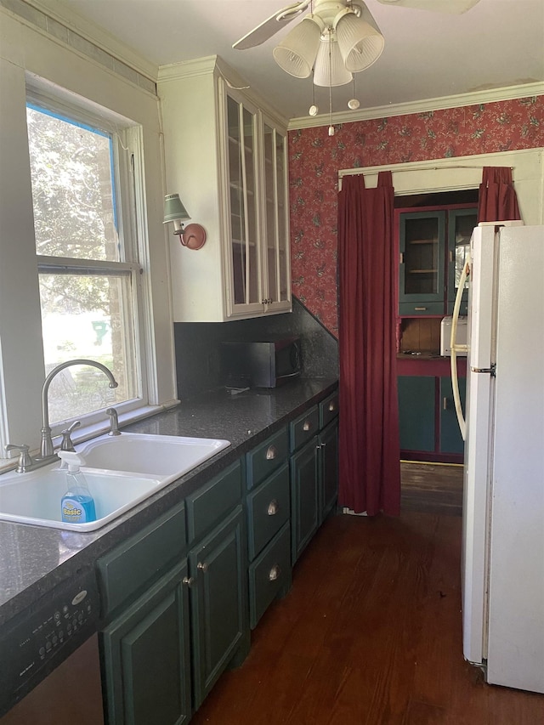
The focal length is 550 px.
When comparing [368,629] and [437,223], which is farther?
[437,223]

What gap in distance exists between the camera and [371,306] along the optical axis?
323 centimetres

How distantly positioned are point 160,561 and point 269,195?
88.9 inches

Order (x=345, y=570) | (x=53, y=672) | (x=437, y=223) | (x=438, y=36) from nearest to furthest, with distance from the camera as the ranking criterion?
(x=53, y=672) → (x=438, y=36) → (x=345, y=570) → (x=437, y=223)

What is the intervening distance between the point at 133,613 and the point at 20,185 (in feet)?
4.57

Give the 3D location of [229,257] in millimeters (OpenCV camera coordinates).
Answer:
(-202, -502, 2635)

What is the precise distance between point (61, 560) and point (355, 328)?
238cm

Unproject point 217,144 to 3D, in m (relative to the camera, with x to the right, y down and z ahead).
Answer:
(-0.25, -1.00, 2.52)

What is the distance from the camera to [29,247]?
74.1 inches

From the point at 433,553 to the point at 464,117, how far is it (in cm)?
242

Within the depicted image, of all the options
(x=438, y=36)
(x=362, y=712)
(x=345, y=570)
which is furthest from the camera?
(x=345, y=570)

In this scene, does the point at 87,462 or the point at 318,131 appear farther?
the point at 318,131

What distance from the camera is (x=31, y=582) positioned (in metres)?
1.10

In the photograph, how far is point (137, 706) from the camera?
142 cm

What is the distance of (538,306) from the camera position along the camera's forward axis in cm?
179

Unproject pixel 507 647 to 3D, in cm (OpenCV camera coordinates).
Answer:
(83, 100, 193)

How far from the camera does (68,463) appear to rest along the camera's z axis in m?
1.52

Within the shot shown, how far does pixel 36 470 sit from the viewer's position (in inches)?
67.6

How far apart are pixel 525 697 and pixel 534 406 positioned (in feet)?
3.38

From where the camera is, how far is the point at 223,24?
215 cm

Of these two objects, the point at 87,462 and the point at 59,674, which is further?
the point at 87,462

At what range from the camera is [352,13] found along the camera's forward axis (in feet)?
4.79

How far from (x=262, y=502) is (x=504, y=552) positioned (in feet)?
2.98
